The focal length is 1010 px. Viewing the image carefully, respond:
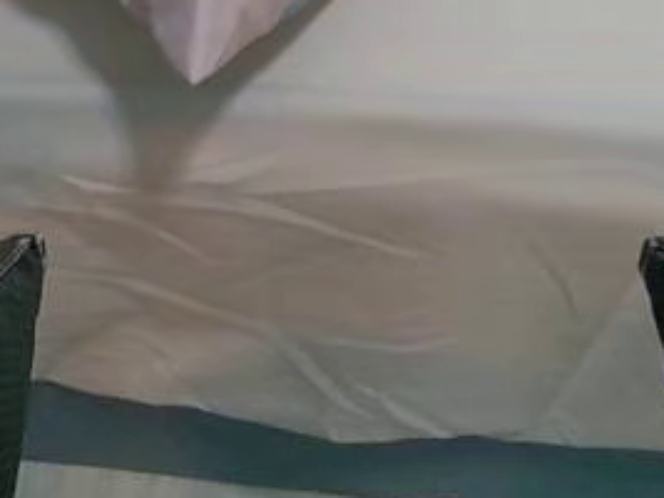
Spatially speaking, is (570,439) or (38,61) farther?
(570,439)

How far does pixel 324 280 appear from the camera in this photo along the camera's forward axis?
47.6cm

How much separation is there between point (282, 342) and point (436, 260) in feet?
0.350

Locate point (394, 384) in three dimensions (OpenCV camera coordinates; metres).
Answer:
(0.032, 0.070, 0.546)

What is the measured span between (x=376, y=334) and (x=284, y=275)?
63mm

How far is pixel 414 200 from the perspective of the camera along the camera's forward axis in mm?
430

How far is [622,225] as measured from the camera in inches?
17.18

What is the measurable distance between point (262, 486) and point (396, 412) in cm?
26.3

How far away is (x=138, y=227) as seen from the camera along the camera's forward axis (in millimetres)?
457

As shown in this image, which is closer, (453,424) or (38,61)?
(38,61)

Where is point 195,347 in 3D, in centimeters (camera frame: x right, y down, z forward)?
(-7.4, 5.1, 53.8)

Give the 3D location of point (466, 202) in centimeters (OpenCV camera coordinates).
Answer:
(5.6, -2.0, 43.0)

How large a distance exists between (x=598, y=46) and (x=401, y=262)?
0.131 meters

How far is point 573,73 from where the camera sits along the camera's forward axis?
0.440 metres

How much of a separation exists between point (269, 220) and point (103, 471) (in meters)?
0.423

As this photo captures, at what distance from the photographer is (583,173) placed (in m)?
0.427

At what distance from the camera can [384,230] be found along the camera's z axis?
1.457ft

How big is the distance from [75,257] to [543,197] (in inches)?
8.70

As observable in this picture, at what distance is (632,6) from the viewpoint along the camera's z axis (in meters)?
0.462

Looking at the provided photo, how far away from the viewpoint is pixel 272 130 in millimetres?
421
